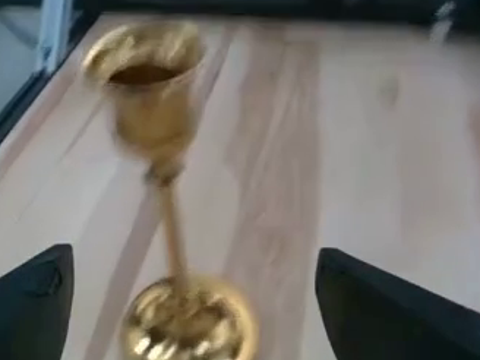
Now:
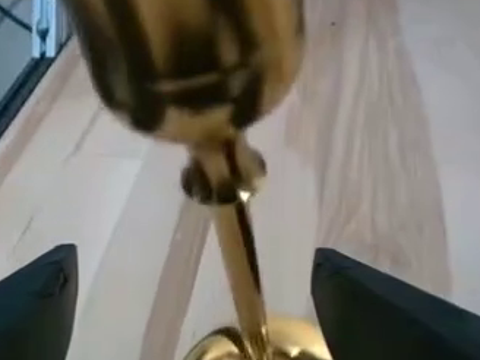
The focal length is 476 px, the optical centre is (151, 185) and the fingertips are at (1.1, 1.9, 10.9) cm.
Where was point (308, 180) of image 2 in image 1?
[235, 188]
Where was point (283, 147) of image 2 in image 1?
[220, 163]
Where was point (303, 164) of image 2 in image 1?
[234, 177]
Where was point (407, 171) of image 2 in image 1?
[302, 189]
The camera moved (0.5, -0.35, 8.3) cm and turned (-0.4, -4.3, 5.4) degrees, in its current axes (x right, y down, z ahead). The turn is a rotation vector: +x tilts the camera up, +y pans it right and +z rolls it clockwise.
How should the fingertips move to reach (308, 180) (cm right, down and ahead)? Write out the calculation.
Match in image 1: (235, 188)
Lens distortion: small
Corrected for the turn = (235, 188) rotated by (0.4, 4.3, -5.4) degrees = (272, 175)
Disparity in x = 272 - 308 = -36 px
Pixels from centre = 272 - 151 = 121 px
Depth = (focal length * move right - pixels from centre * move ahead) / disparity = (476 * 0.5 - 121 * 8.3) / (-36) = (238 - 1004.3) / (-36) = -766.3 / (-36) = 21.3 cm
Right of the camera = (x - centre x) * depth / focal length = (308 - 151) * 21.3 / 476 = 7.0 cm
Down from the camera = (y - centre y) * depth / focal length = (180 - 185) * 21.3 / 476 = -0.2 cm
Offset = (right, down, depth) - fingertips = (7.0, -0.2, 21.3) - (1.1, 1.9, 10.9) = (5.9, -2.1, 10.4) cm
Would the fingertips close on that exact spot? no
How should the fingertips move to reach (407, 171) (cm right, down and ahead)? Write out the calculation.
Match in image 1: (302, 189)
Lens distortion: small
Corrected for the turn = (302, 189) rotated by (0.4, 4.3, -5.4) degrees = (342, 169)
Disparity in x = 342 - 407 = -65 px
Pixels from centre = 342 - 151 = 191 px
Depth = (focal length * move right - pixels from centre * move ahead) / disparity = (476 * 0.5 - 191 * 8.3) / (-65) = (238 - 1585.3) / (-65) = -1347.3 / (-65) = 20.7 cm
Right of the camera = (x - centre x) * depth / focal length = (407 - 151) * 20.7 / 476 = 11.1 cm
Down from the camera = (y - centre y) * depth / focal length = (171 - 185) * 20.7 / 476 = -0.6 cm
Offset = (right, down, depth) - fingertips = (11.1, -0.6, 20.7) - (1.1, 1.9, 10.9) = (10.0, -2.5, 9.8) cm
Would the fingertips close on that exact spot? no
